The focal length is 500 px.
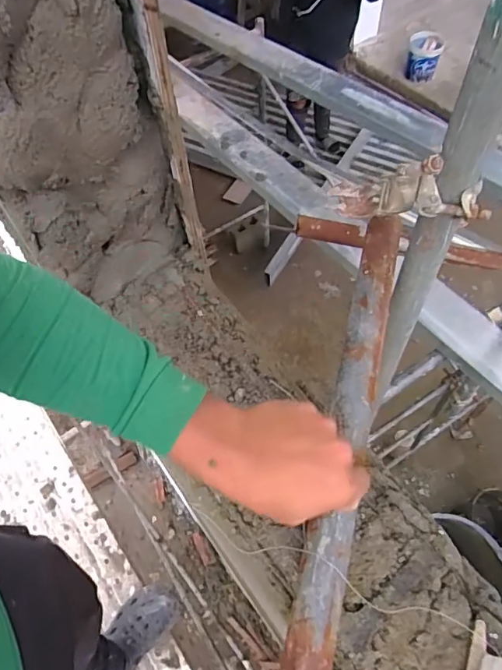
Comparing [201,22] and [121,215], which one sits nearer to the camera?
[121,215]

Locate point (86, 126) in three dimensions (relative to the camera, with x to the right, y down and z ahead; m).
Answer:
(-0.181, -0.228, 0.545)

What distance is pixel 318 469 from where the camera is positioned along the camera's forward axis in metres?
0.380

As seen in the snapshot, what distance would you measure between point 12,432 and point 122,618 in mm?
641

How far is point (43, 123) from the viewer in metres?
0.504

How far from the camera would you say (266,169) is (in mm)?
1742

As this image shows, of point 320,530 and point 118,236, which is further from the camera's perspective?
point 118,236

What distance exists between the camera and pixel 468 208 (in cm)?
54.1

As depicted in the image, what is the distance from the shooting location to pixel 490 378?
4.192ft

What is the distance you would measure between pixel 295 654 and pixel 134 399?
0.991 ft

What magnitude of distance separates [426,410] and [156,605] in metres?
1.107

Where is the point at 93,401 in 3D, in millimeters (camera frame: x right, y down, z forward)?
(-115, 48, 366)

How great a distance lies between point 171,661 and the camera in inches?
48.10

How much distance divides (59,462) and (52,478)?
1.89 inches

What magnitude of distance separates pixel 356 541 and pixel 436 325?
35.53 inches

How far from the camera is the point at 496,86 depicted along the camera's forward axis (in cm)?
43.4

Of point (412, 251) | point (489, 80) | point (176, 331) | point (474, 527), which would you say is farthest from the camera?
point (474, 527)

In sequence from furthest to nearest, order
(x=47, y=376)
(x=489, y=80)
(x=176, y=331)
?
(x=176, y=331) → (x=489, y=80) → (x=47, y=376)

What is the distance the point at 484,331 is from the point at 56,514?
127.1cm

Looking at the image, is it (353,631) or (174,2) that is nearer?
(353,631)

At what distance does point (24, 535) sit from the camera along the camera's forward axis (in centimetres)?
61.5

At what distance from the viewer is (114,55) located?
49.8 cm

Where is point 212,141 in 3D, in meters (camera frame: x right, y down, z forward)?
(-0.138, -0.698, 1.803)
